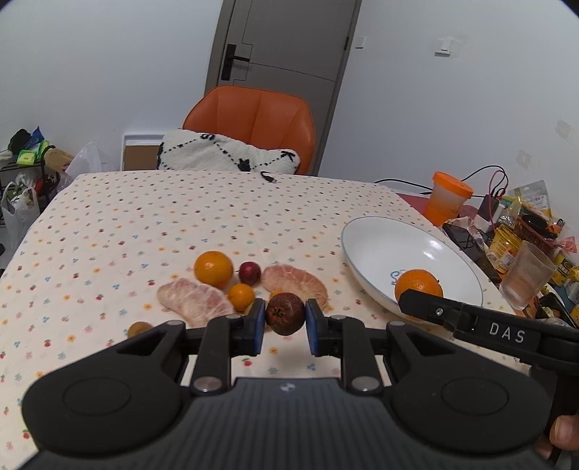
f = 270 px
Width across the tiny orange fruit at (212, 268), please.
My estimate is 1.5 in.

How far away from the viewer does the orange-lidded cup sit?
19.5 in or so.

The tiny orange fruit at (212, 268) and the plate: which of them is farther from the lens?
It would be the plate.

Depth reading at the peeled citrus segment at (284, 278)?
It's roughly 10.6 in from the lens.

